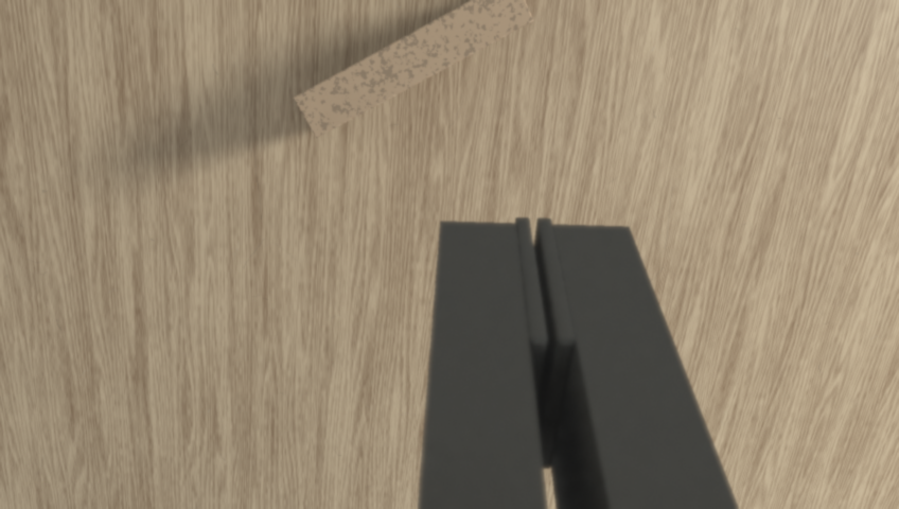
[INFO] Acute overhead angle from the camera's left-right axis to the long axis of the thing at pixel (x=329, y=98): 27 deg
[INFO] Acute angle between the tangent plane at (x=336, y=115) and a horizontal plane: 0 deg
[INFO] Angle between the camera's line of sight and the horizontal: 71 deg
